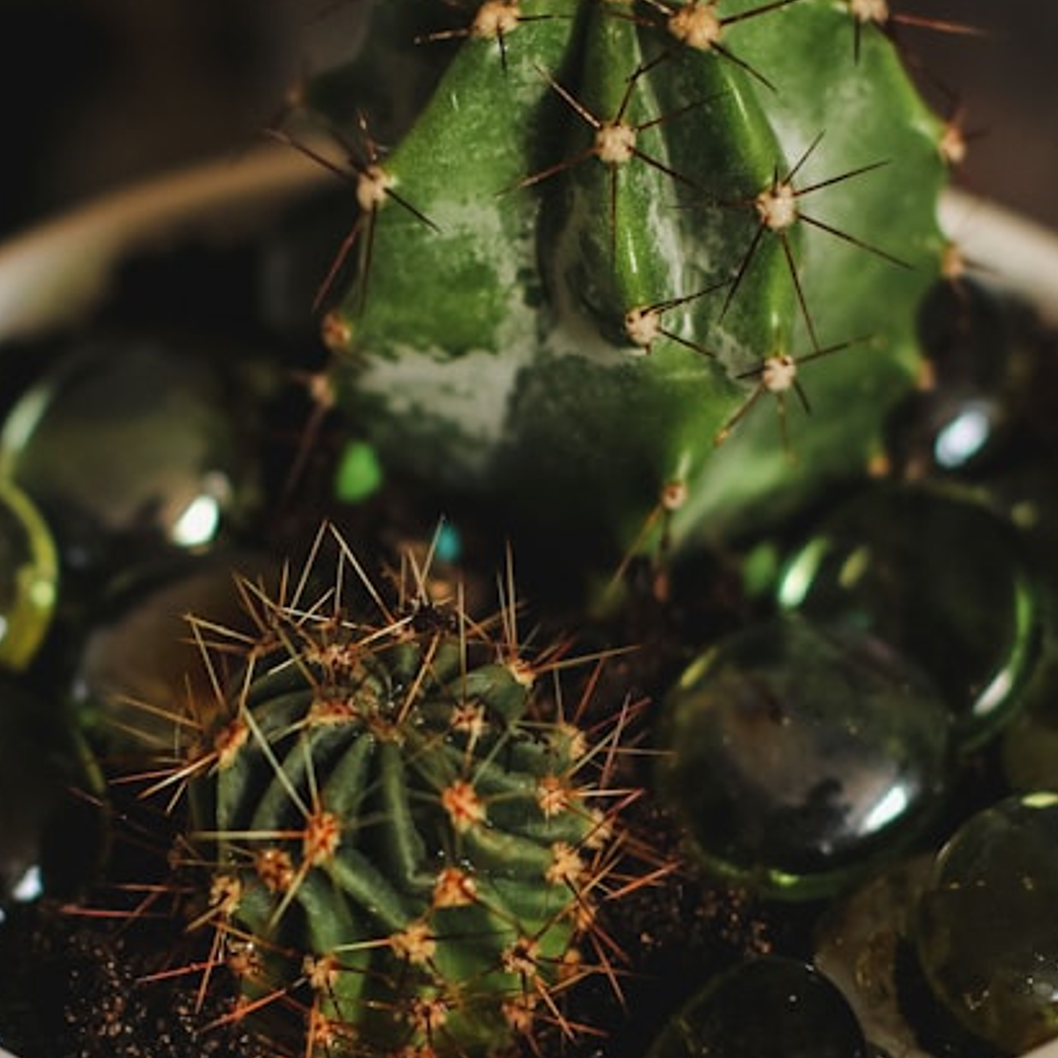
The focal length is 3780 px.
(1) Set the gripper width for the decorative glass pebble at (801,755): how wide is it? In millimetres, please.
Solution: Side to side, the width of the decorative glass pebble at (801,755) is about 18 millimeters.
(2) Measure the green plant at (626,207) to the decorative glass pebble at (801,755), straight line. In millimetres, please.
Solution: The straight-line distance between the green plant at (626,207) and the decorative glass pebble at (801,755) is 36 millimeters.
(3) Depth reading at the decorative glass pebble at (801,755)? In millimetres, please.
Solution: In this image, the depth of the decorative glass pebble at (801,755) is roughly 235 millimeters.
